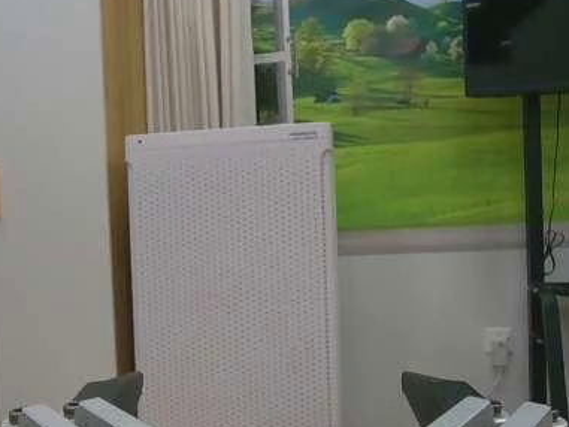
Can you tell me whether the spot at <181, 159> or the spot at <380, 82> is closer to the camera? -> spot at <181, 159>
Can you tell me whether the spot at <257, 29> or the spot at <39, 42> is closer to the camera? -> spot at <39, 42>
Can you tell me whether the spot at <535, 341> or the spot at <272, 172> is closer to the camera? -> spot at <272, 172>
